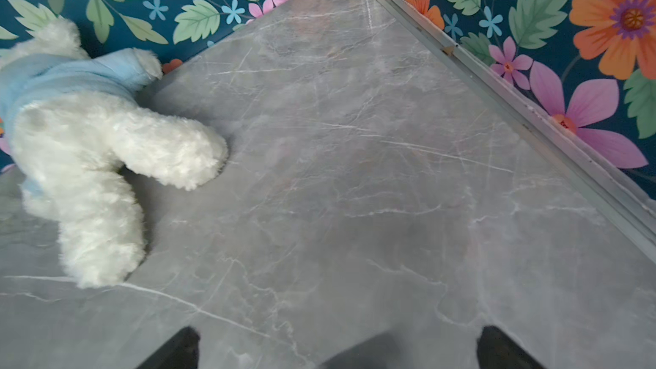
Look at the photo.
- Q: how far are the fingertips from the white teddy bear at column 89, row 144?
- It measures 0.280 m.
